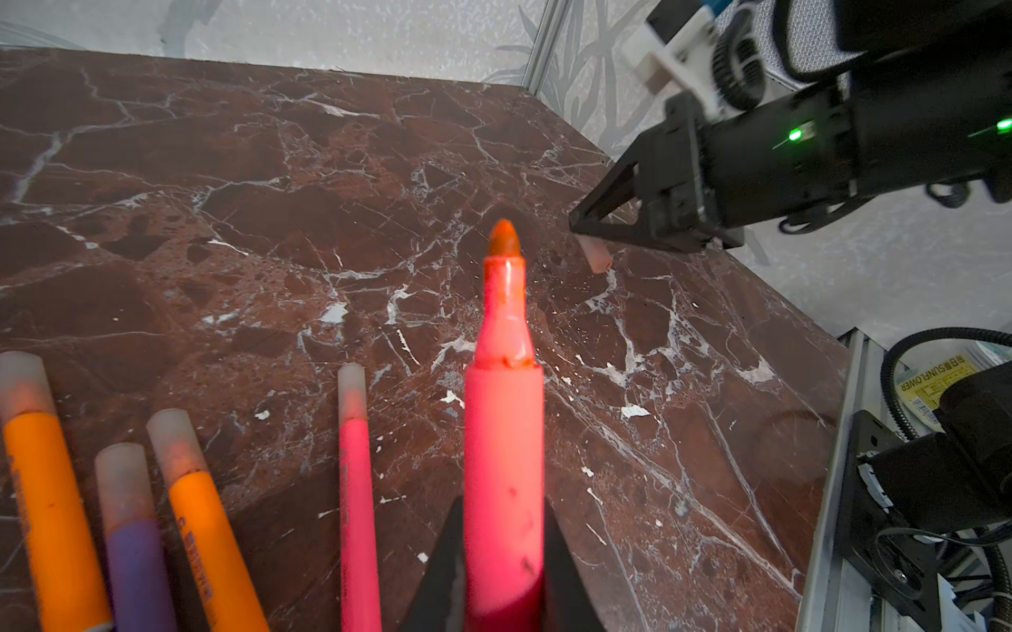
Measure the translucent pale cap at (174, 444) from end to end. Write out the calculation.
Actual span ≈ 3.4 cm
Opposite edges: (162, 410), (186, 474)
Apparent span = sqrt((186 - 162)^2 + (474 - 410)^2) = 68 px
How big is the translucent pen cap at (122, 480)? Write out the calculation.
Actual span ≈ 3.4 cm
Opposite edges: (116, 444), (129, 522)
Apparent span = sqrt((129 - 116)^2 + (522 - 444)^2) = 79 px
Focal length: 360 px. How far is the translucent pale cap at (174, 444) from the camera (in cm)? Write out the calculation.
Depth = focal length * actual span / apparent span = 360 * 3.4 / 68 = 18.0 cm
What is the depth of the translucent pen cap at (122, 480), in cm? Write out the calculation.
Depth = focal length * actual span / apparent span = 360 * 3.4 / 79 = 15.5 cm
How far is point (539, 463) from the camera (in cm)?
6.6
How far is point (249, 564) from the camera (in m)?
0.16
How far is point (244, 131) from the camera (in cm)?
34.4
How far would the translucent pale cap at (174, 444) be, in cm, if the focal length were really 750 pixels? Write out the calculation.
Depth = focal length * actual span / apparent span = 750 * 3.4 / 68 = 37.5 cm
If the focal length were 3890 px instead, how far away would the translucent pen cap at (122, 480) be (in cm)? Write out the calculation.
Depth = focal length * actual span / apparent span = 3890 * 3.4 / 79 = 167.4 cm
